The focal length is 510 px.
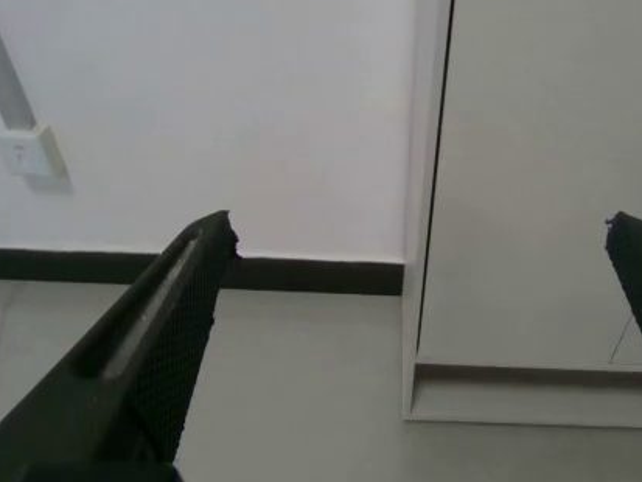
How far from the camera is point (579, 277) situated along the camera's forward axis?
17.32 inches

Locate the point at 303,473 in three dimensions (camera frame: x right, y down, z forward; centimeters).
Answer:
(-1.9, 26.2, 56.9)

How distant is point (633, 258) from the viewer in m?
0.110

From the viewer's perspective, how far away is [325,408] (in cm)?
62.6

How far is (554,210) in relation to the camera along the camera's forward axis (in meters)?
0.399

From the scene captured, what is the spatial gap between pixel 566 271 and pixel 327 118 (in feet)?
1.084

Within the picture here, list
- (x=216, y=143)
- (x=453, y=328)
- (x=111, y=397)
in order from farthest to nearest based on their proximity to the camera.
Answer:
(x=216, y=143), (x=453, y=328), (x=111, y=397)

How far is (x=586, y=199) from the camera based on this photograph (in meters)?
0.390

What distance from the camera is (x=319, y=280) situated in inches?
29.44

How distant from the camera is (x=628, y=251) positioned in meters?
0.113

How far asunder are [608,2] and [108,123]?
566mm

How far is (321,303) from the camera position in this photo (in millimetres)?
740

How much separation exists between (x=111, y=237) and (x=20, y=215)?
0.403 feet

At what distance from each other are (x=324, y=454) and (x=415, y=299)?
0.237m

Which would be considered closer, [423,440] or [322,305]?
[423,440]

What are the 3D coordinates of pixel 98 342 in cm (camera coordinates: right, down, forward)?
(-3.7, 1.7, 8.9)

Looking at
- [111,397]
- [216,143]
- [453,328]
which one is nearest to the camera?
[111,397]

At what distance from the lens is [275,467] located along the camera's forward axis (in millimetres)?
576

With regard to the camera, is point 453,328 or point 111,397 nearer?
point 111,397

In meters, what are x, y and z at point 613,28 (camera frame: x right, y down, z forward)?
(0.193, -0.141, 0.312)

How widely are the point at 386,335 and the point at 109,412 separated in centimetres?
63.9

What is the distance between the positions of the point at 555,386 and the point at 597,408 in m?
0.058

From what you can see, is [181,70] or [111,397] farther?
[181,70]
